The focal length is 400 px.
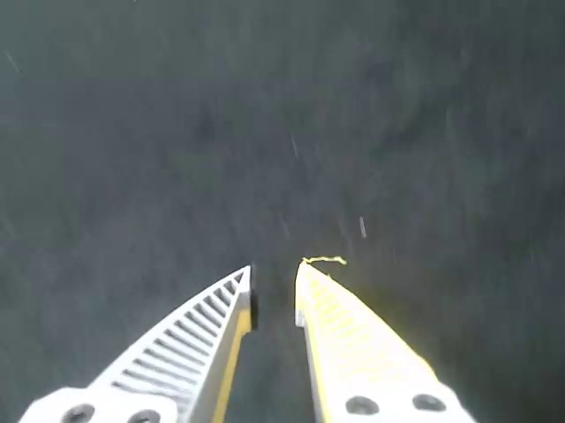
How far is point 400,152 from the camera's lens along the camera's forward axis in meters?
0.173

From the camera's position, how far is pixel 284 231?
0.556 feet

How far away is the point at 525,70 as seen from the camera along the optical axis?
17.8 centimetres

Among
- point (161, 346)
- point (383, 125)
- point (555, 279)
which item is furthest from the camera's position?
point (383, 125)

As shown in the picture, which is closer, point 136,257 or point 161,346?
point 161,346

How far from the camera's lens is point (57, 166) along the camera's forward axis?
0.658 ft

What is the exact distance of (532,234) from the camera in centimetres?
15.3

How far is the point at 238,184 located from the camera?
18.1 cm

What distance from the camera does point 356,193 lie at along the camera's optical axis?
17.0 cm

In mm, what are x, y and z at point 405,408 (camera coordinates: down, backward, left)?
(36, -71, -23)

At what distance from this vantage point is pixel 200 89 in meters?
0.203

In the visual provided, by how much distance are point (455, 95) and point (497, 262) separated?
75 millimetres

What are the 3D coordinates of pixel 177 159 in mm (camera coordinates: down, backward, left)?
(-23, -191, 46)

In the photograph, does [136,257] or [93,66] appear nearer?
[136,257]

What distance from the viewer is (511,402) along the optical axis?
13.6cm

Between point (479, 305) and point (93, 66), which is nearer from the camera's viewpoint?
point (479, 305)

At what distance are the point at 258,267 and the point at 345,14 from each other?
13.6 centimetres

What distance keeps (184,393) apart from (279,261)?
92mm

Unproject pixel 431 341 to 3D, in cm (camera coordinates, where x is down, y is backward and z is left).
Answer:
(4.9, -14.6, -5.7)

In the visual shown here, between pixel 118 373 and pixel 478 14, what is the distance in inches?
8.35

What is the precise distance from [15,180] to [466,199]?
211 mm

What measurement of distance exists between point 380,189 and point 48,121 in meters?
0.172

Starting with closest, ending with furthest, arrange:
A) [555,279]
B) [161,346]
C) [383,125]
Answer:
[161,346], [555,279], [383,125]
